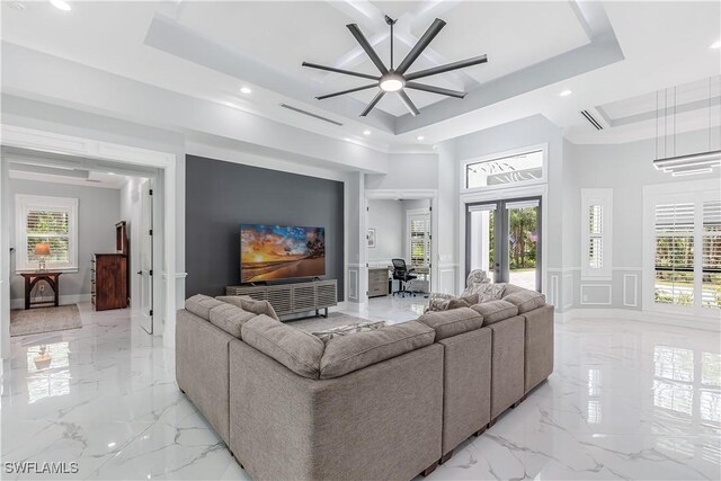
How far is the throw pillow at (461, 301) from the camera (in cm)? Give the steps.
Edges: (447, 306), (479, 299)
Physical span ≈ 28.1 cm
Span in the image = √((479 − 447)² + (306 − 299)²) = 33 px
Focal length ≈ 340 px
Distance from the camera = focal length × physical span ÷ span in the image = 340 × 28.1 ÷ 33 = 289.5 cm
